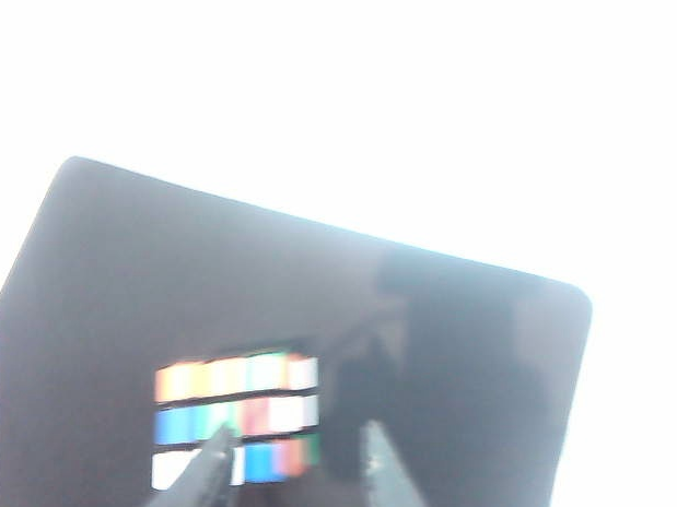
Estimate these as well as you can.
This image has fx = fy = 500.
Let me know the depth of the point at <343, 30>.
1) 14.8 cm 2) 157.1 cm 3) 32.5 cm 4) 71.5 cm
3)
Is the distance from the camera to the point at <179, 321> smaller than the distance from the camera to the point at <72, 481>?
1) No 2) Yes
1)
What's the camera depth reading for the point at <537, 232>?
1) 9.0 cm 2) 15.9 cm 3) 28.0 cm
3)
